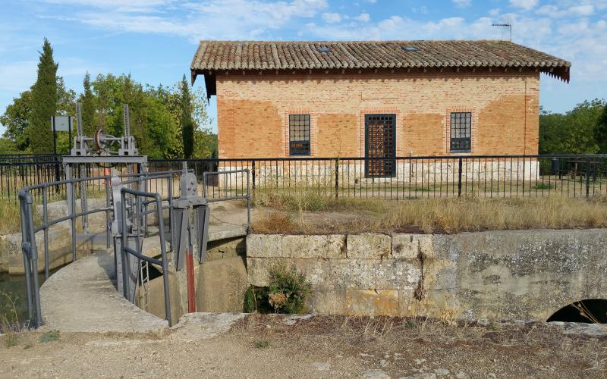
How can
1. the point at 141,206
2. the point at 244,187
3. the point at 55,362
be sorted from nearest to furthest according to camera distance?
the point at 55,362 < the point at 141,206 < the point at 244,187

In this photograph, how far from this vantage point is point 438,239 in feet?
25.6

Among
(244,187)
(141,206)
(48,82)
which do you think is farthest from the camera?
(48,82)

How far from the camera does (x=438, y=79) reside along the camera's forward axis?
1998 centimetres

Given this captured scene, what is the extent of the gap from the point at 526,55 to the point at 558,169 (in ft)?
29.5

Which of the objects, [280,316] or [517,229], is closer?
[280,316]

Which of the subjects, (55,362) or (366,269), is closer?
(55,362)

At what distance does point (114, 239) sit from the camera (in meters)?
5.61

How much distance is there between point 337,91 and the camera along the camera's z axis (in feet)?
64.7

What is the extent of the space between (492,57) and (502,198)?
996 centimetres

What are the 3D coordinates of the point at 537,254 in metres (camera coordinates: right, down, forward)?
(3.87, 1.07, 7.90)

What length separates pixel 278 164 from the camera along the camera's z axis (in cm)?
1917

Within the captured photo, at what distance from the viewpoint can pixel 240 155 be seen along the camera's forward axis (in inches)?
766

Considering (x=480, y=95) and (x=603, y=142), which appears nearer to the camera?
(x=480, y=95)

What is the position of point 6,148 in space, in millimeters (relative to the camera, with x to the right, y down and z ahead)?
(-27240, -3722, 43844)

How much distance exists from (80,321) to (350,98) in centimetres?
1665

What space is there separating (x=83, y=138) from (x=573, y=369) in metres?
8.68

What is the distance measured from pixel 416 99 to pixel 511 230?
504 inches

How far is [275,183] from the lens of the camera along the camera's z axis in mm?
12703

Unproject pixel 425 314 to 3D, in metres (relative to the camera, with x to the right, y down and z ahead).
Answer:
(2.02, 2.09, 7.94)

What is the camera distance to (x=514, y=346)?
4039mm

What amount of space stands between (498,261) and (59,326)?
6.46 meters

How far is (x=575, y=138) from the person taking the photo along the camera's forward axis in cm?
4562
